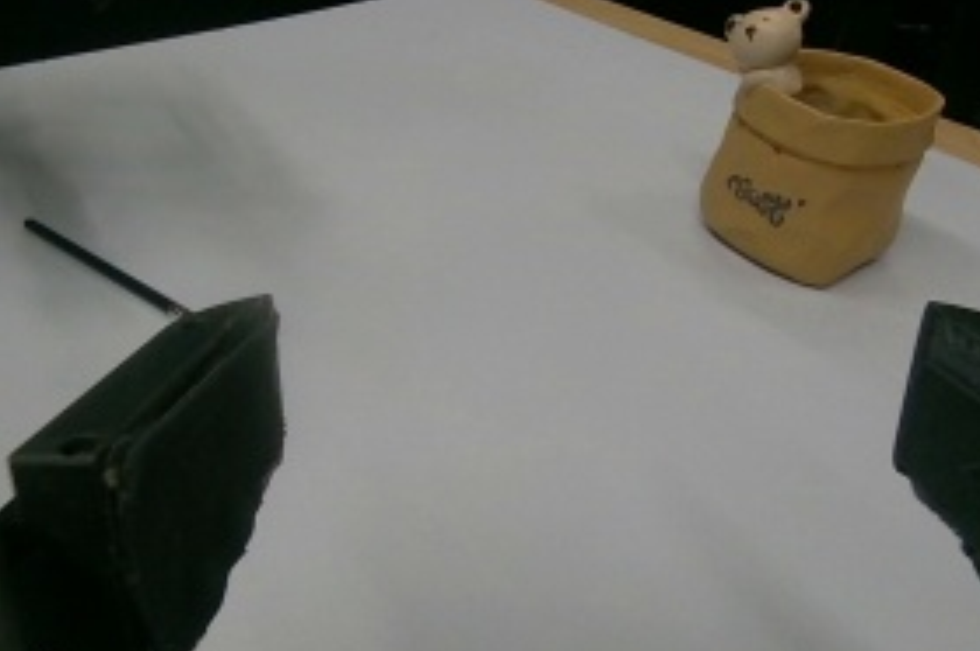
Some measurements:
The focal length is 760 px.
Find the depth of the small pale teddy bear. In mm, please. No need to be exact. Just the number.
294
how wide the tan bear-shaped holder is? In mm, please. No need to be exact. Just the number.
75
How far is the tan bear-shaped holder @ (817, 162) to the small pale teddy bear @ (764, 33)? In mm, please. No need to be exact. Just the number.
54
